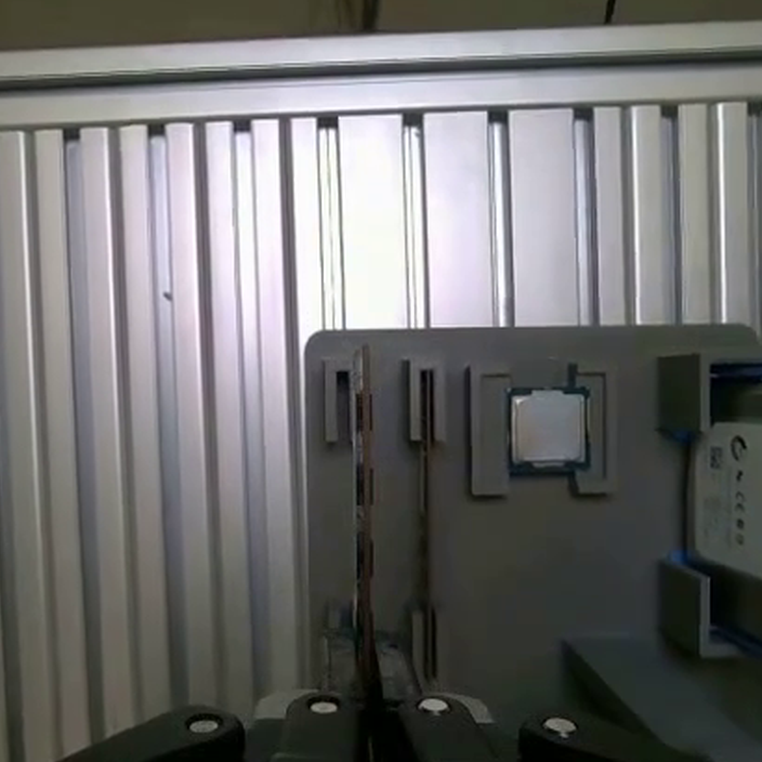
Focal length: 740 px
Edge to edge, the square silver CPU chip spans 3.4cm.
